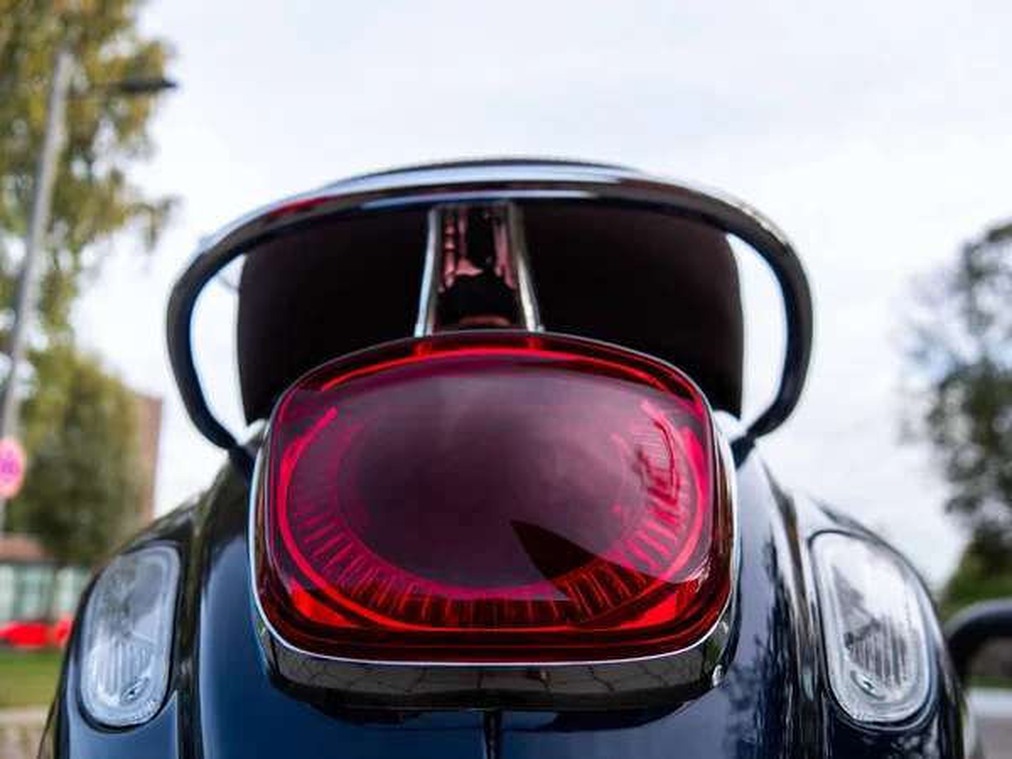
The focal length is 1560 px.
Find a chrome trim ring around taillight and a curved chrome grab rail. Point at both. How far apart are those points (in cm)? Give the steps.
Chrome trim ring around taillight: at (508, 677), depth ≈ 48.0 cm
Curved chrome grab rail: at (496, 191), depth ≈ 55.5 cm
Gap across the image ≈ 15.8 cm
Depth gap = 55.5 - 48.0 = 7.5 cm
Distance = sqrt(gap across the image^2 + depth gap^2) = sqrt(15.8^2 + 7.5^2) = 17.5 cm
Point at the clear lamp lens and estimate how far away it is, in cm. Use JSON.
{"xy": [872, 629], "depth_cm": 56.2}
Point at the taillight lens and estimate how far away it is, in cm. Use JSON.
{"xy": [491, 506], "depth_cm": 49.3}
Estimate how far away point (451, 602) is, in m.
0.49
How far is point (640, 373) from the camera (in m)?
0.52
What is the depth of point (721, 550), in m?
0.51
